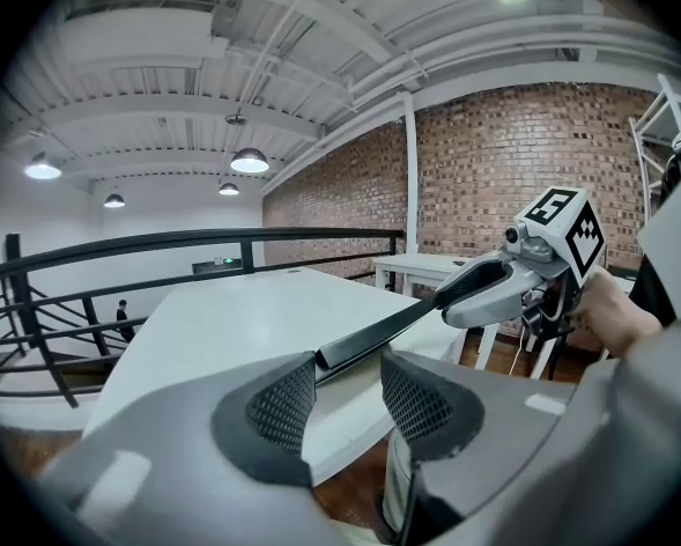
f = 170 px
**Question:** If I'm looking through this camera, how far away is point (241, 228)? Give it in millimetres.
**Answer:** About 873 mm

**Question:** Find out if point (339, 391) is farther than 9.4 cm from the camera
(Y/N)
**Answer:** Y

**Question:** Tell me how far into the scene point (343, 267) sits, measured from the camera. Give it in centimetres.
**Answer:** About 286.3 cm

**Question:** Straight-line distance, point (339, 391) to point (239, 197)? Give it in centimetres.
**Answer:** About 651.4 cm

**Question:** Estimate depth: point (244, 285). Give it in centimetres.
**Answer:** About 62.0 cm

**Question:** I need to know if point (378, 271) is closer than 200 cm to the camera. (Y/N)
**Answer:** Y

